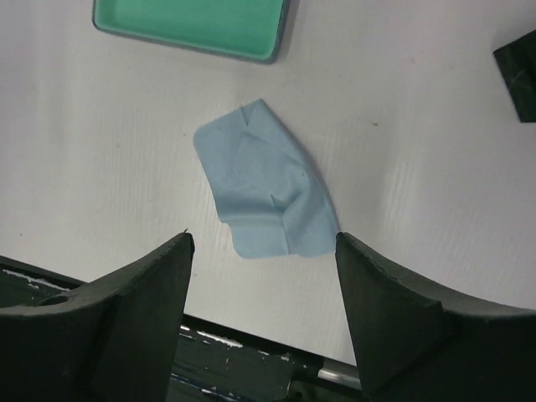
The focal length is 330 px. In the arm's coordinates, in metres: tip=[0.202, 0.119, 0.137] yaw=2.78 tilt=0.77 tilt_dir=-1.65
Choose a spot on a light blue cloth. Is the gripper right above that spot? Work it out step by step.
Light blue cloth: at (270, 196)
Where the gripper would land: (304, 199)
Gap right in the picture: about -0.028 m
Gap up in the picture: about 0.001 m
Picture right, in the arm's axes = (cos(yaw), sin(yaw)) = (cos(2.78), sin(2.78)) = (-0.935, 0.354)
Picture up, in the arm's axes = (-sin(yaw), cos(yaw)) = (-0.354, -0.935)
Move = gap right * picture right + gap up * picture up = -0.028 * (-0.935, 0.354) + 0.001 * (-0.354, -0.935) = (0.026, -0.011) m
Goal = tip + move = (0.202, 0.119) + (0.026, -0.011) = (0.228, 0.108) m
Length of the move = sqrt(0.026^2 + (-0.011)^2) = 0.028 m
Lined up (within 0.02 m)? 0.028 >= 0.02, so no
